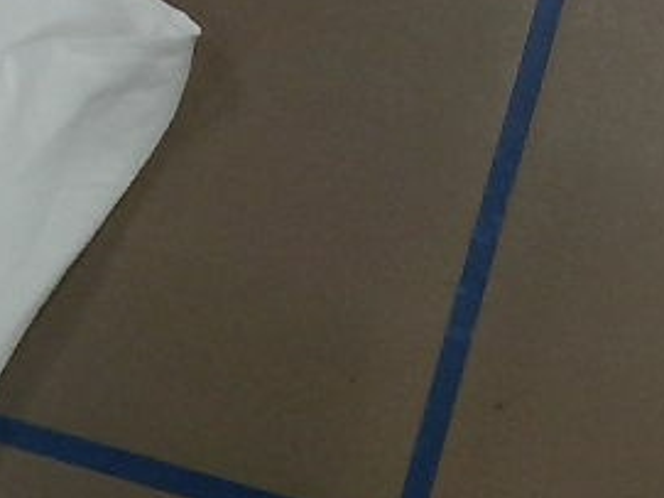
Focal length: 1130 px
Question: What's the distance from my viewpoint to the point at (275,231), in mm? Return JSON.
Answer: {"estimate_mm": 428}

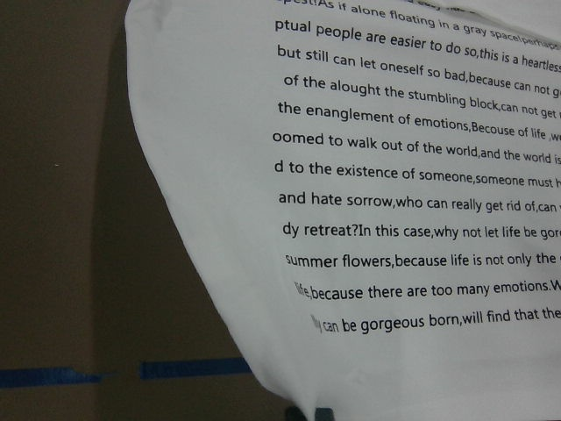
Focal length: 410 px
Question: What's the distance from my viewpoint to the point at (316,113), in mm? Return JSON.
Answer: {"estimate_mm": 305}

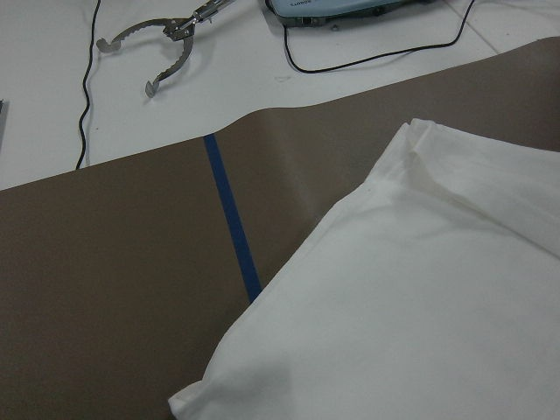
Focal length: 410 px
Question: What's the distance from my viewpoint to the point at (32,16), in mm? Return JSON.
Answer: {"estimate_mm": 689}

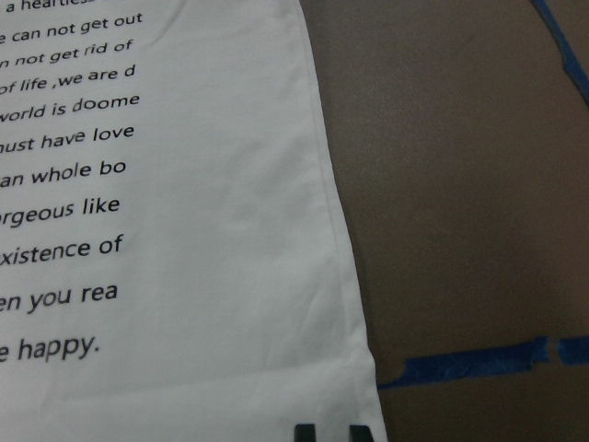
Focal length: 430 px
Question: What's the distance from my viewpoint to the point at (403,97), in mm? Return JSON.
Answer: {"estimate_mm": 226}

